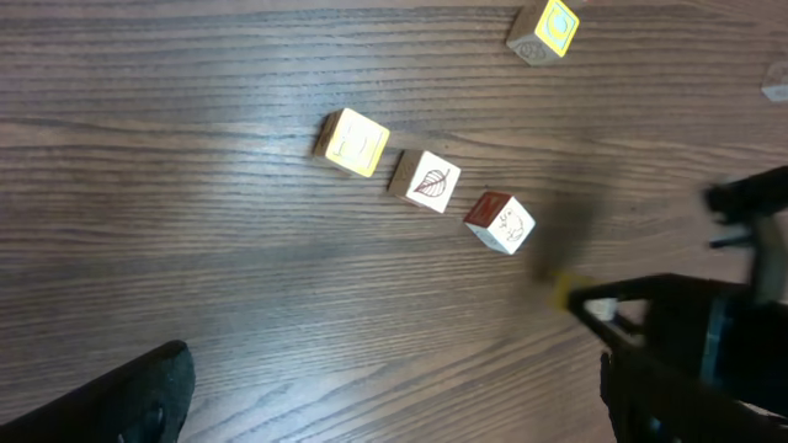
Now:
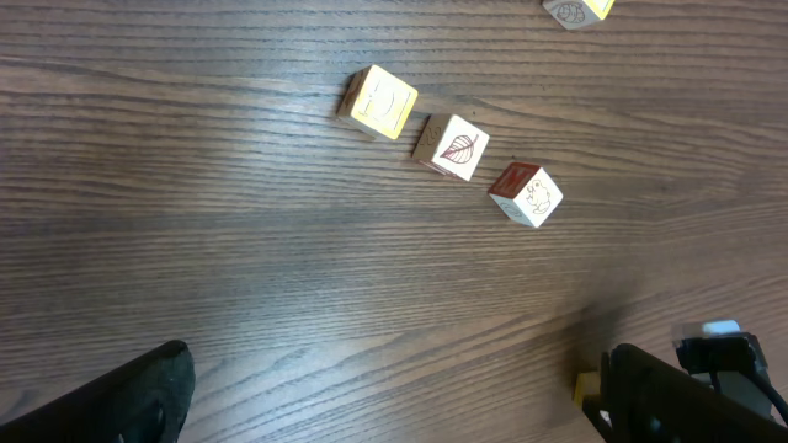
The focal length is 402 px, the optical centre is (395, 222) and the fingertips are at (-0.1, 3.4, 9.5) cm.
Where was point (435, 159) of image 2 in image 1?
[409, 194]
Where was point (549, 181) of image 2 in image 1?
[521, 209]
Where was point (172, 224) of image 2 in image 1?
[153, 267]
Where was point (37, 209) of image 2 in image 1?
[15, 259]
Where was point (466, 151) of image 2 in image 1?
[438, 185]
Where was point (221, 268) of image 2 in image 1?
[202, 308]
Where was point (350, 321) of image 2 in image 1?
[333, 354]
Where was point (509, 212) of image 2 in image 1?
[484, 239]
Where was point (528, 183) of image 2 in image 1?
[501, 212]
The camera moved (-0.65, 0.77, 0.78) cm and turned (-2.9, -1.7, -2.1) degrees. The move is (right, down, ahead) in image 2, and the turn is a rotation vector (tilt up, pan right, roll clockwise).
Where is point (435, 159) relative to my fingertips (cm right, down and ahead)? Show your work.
In image 1: (409, 194)
Lens distortion: small
With the camera's turn undone = (409, 194) rotated by (2.9, 1.7, 2.1) degrees = (422, 174)
Parallax in y = 174 - 159 = 15 px
Pixels from centre = 174 - 222 = -48 px
Depth = (focal length * move down - pixels from centre * move ahead) / parallax = (402 * 0.77 - (-48) * 0.78) / 15 = (309.54 - (-37.44)) / 15 = 346.98 / 15 = 23.1 cm
Right of the camera = (x - centre x) * depth / focal length = (435 - 395) * 23.1 / 402 = 2.3 cm
Down from the camera = (y - centre y) * depth / focal length = (159 - 222) * 23.1 / 402 = -3.6 cm
Offset = (right, down, depth) - fingertips = (2.3, -3.6, 23.1) - (-0.1, 3.4, 9.5) = (2.4, -7.0, 13.6) cm
Between the fingers? no
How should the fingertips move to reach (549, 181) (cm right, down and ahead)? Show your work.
In image 1: (521, 209)
Lens distortion: small
With the camera's turn undone = (521, 209) rotated by (2.9, 1.7, 2.1) degrees = (535, 193)
Parallax in x = 535 - 549 = -14 px
Pixels from centre = 535 - 395 = 140 px
Depth = (focal length * move right - pixels from centre * move ahead) / parallax = (402 * (-0.65) - 140 * 0.78) / (-14) = (-261.3 - 109.2) / (-14) = -370.5 / (-14) = 26.5 cm
Right of the camera = (x - centre x) * depth / focal length = (549 - 395) * 26.5 / 402 = 10.2 cm
Down from the camera = (y - centre y) * depth / focal length = (181 - 222) * 26.5 / 402 = -2.7 cm
Offset = (right, down, depth) - fingertips = (10.2, -2.7, 26.5) - (-0.1, 3.4, 9.5) = (10.3, -6.1, 17.0) cm
Between the fingers? no
